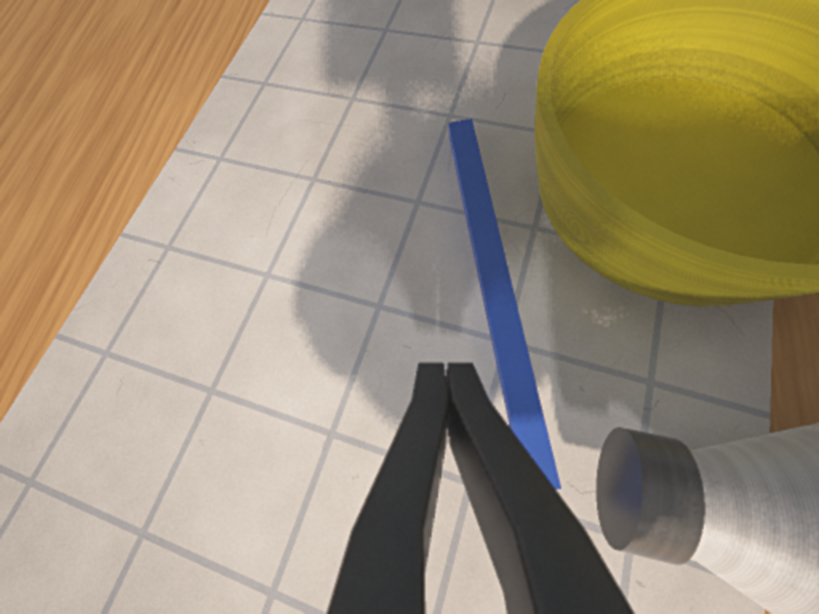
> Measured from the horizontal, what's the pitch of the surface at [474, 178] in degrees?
approx. 0°
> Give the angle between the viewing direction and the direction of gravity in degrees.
approx. 21°
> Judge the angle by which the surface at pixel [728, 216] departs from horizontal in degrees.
approx. 0°
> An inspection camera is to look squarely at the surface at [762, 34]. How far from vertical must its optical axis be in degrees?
approx. 78°
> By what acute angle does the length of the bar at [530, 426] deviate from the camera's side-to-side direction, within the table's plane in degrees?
approx. 83°
